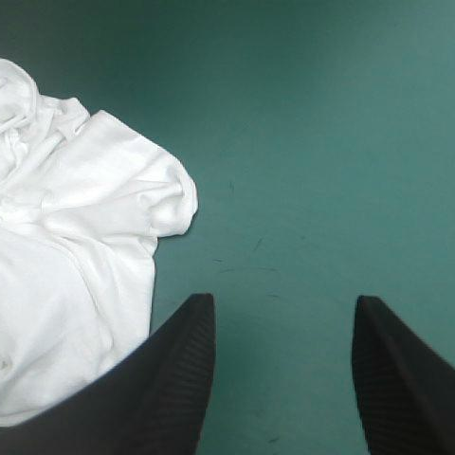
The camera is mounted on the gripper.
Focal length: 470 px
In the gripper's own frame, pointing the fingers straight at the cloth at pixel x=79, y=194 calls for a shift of 16.3 centimetres to the left and 5.3 centimetres down.
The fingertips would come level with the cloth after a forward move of 25.4 centimetres.
